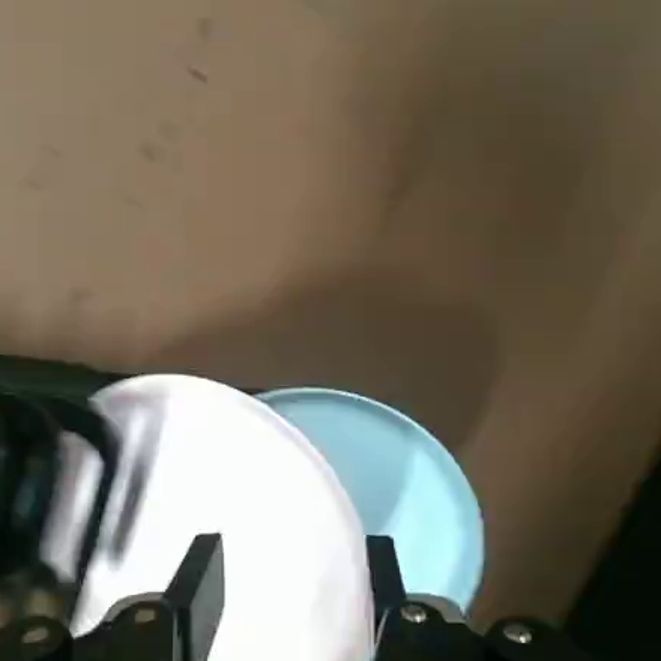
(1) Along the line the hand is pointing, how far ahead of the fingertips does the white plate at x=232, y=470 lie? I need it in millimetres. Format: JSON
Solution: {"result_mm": 110}
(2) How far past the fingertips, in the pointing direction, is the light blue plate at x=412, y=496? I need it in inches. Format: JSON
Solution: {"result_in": 7.4}
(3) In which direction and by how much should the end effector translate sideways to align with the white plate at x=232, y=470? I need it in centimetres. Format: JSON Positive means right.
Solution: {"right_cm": -3.6}
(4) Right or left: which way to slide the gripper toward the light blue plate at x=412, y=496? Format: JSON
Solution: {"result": "right"}
